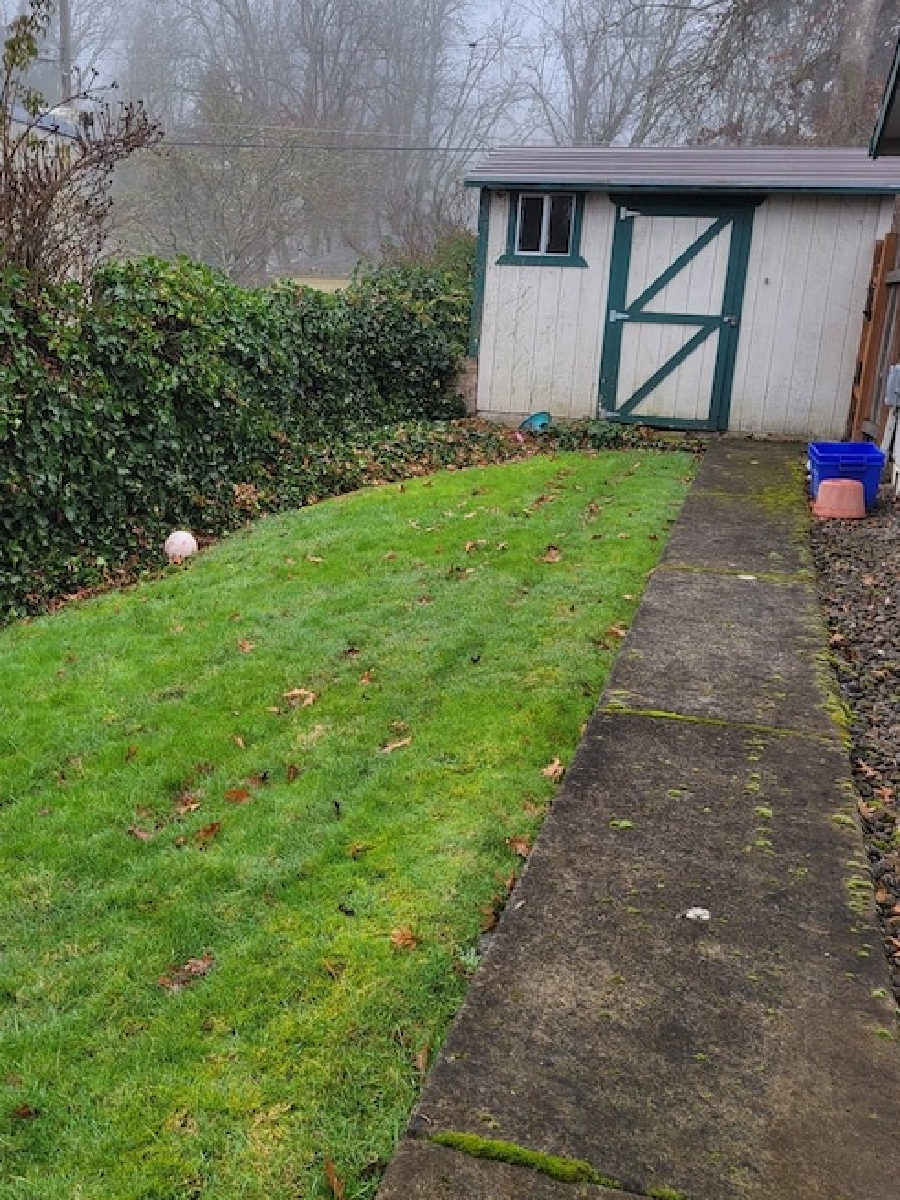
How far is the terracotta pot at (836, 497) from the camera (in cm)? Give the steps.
Endpoints: (812, 504), (865, 504)
True size ≈ 35.4 cm
Apparent size = 865 - 812 = 53 px
Focal length ≈ 1040 px
Depth = focal length * true size / apparent size = 1040 * 35.4 / 53 = 694.6 cm
